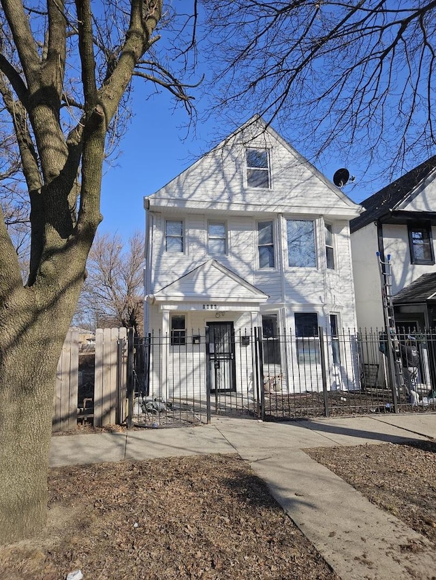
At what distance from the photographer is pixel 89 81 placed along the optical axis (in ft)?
12.9

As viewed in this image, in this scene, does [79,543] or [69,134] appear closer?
[79,543]

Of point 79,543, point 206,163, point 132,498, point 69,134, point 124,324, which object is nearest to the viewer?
point 79,543

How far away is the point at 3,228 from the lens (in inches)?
131

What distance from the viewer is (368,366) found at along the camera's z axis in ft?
43.1

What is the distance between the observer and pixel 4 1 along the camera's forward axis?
4.03m

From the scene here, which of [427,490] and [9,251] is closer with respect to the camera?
[9,251]

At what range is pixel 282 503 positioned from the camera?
3.84 meters

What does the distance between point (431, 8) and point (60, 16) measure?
5.21 m

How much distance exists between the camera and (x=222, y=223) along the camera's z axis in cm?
1280

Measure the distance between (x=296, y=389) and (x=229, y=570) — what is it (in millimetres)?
9617

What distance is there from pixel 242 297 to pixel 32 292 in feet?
26.9

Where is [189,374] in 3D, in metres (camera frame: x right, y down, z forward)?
(-0.91, 2.68, 11.41)

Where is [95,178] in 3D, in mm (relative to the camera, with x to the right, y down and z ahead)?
(-1271, -1155, 3744)

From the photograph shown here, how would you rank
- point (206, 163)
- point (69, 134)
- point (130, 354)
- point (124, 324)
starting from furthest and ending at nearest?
point (124, 324)
point (206, 163)
point (130, 354)
point (69, 134)

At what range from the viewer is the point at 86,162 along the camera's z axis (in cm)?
369

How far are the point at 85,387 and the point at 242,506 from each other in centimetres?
769

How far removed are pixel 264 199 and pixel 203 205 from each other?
2.23 metres

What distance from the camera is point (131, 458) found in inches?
211

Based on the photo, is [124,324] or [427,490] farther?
[124,324]

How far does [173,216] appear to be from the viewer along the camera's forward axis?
40.4 ft

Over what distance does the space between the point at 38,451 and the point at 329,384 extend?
10.5 meters

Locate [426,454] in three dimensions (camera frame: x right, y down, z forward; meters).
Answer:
(3.25, 2.57, 5.66)
